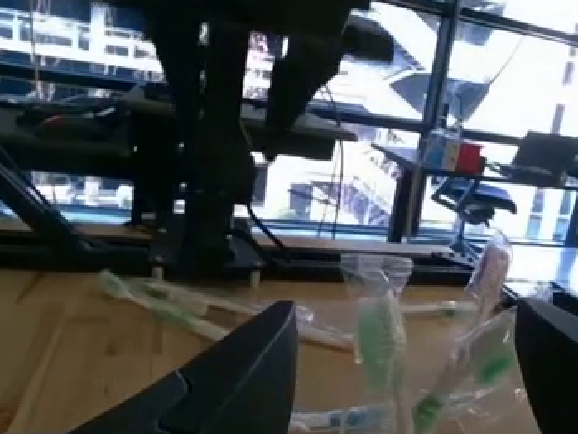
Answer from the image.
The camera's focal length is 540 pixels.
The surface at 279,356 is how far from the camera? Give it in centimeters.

8.8 centimeters.

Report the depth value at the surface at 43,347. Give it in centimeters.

44.9 centimeters.

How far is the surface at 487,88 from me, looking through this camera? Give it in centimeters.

361.4 centimeters.

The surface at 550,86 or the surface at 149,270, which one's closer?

The surface at 149,270.

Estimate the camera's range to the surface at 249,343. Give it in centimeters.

8.5 centimeters.

